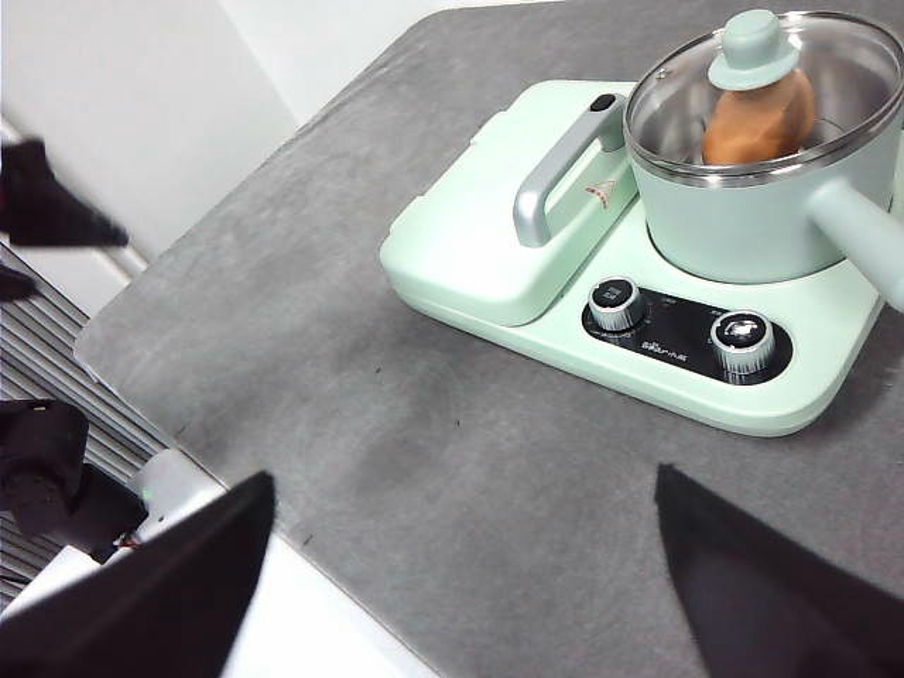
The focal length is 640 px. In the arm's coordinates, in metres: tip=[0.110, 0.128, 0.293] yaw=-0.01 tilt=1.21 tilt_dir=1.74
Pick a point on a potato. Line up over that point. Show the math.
Potato: at (756, 117)
Where the gripper would land: below the image
Offset right in the image ~ 0.130 m
Offset up in the image ~ 0.292 m
Image right, in the arm's axes = (cos(yaw), sin(yaw)) = (cos(-0.01), sin(-0.01)) = (1.000, -0.010)
Image up, in the arm's axes = (-sin(yaw), cos(yaw)) = (0.010, 1.000)
Move = offset right * image right + offset up * image up = 0.130 * (1.000, -0.010) + 0.292 * (0.010, 1.000) = (0.133, 0.291) m
Target = tip + move = (0.110, 0.128) + (0.133, 0.291) = (0.243, 0.419) m
Length of the move = sqrt(0.133**2 + 0.291**2) = 0.320 m
Lined up before moving (within 0.02 m)? 0.320 >= 0.02, so no
